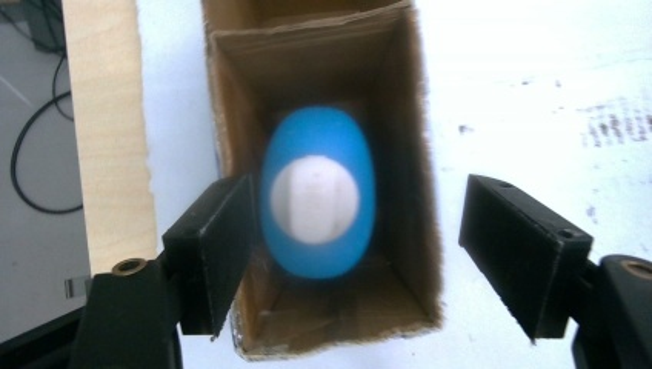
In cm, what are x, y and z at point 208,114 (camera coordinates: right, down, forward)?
(-11.5, -6.9, 32.6)

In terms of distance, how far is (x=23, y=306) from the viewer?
101.3 cm

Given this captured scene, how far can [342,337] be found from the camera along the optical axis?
0.15 metres

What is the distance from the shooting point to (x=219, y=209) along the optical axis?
3.08 inches

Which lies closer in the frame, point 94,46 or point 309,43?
point 309,43

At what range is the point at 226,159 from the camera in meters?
0.16

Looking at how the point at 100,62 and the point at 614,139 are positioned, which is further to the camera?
the point at 100,62

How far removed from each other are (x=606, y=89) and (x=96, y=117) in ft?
1.68

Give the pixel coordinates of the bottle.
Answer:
[317, 202]

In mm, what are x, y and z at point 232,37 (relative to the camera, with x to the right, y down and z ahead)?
(-44, -69, 156)

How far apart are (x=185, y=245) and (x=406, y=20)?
0.472 feet

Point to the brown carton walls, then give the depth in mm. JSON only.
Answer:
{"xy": [420, 154], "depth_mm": 158}

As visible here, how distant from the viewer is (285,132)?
0.16m

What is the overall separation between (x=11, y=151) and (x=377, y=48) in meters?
1.31

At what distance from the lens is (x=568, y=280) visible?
0.07 meters

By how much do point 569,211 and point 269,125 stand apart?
0.29m

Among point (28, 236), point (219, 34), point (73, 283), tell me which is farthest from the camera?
point (28, 236)

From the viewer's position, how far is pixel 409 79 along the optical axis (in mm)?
161

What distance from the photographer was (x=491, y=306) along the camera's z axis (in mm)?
310
